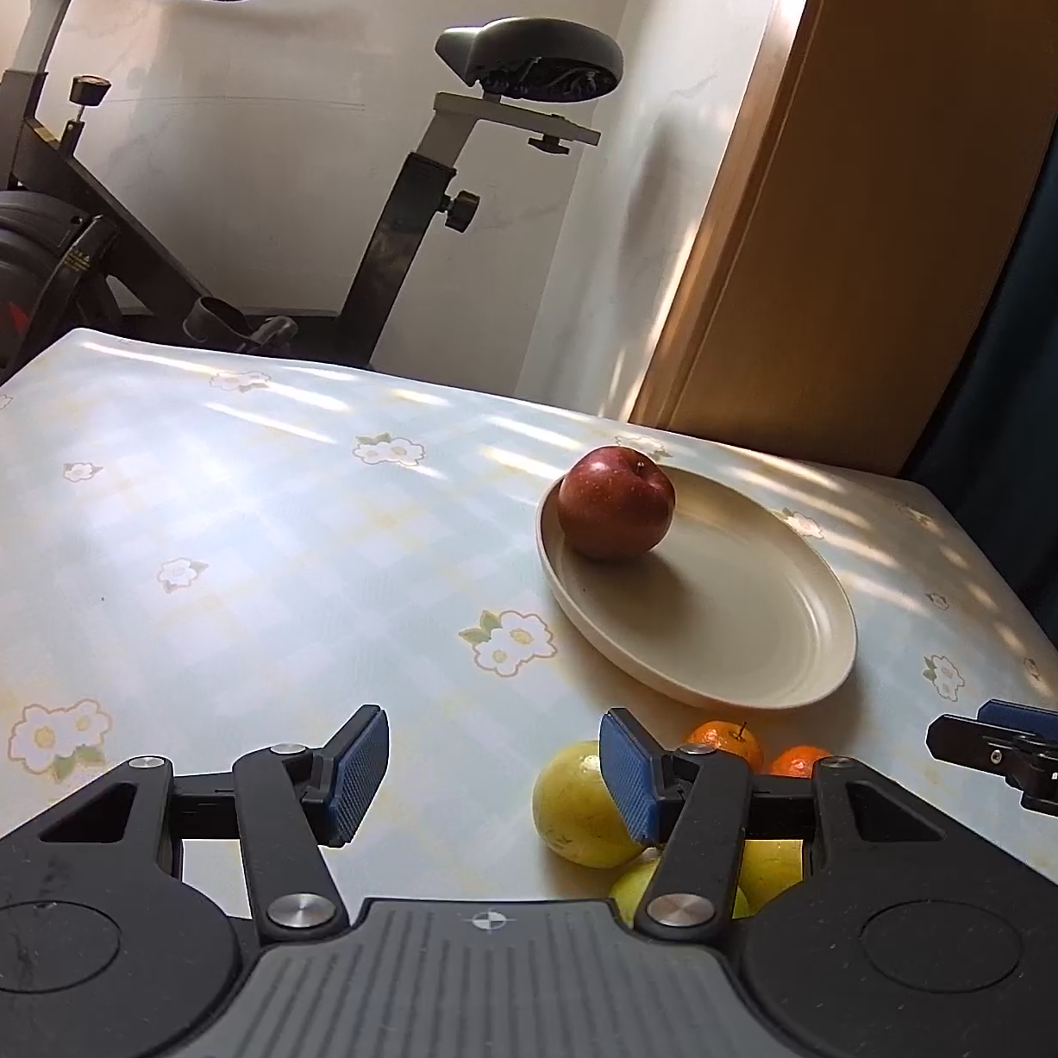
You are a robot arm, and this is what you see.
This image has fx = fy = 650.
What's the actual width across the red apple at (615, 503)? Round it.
Probably around 6 centimeters.
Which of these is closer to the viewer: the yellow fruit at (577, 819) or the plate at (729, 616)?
The yellow fruit is the nearer one.
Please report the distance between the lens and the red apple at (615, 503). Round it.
It's roughly 32 centimeters from the lens.
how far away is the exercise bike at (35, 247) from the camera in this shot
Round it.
It's roughly 62 centimeters from the lens.
